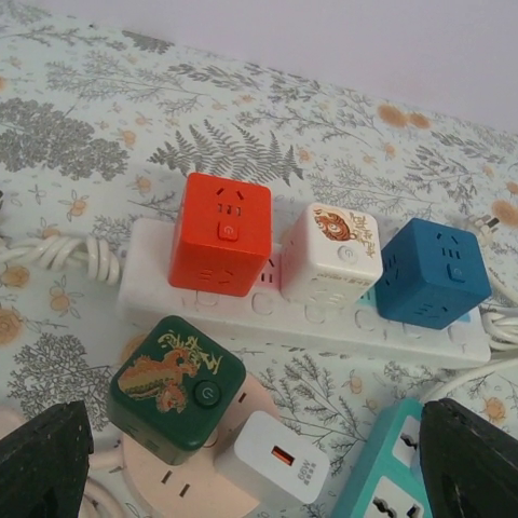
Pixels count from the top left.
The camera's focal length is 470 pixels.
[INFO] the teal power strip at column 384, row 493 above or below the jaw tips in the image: below
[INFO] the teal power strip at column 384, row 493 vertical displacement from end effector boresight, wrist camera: 190 mm down
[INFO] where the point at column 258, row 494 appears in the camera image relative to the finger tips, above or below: below
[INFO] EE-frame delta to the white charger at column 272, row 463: 11 mm to the right, 126 mm down and 101 mm forward
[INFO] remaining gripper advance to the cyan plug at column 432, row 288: 217 mm
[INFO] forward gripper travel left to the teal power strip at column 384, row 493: 134 mm
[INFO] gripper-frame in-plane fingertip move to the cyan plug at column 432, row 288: 127 mm to the right and 86 mm down
